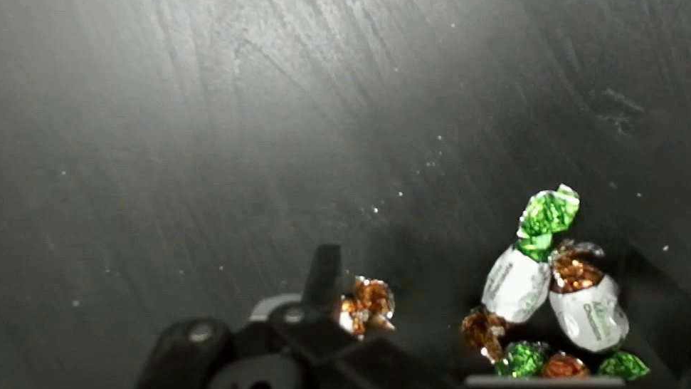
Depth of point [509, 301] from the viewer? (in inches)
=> 6.2 inches.
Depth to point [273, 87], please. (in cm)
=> 18.3 centimeters.
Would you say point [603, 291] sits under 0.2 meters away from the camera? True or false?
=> True.
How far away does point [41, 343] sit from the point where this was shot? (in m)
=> 0.237 meters.
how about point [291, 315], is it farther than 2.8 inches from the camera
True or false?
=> True.
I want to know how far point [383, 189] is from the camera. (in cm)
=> 18.1 centimeters.
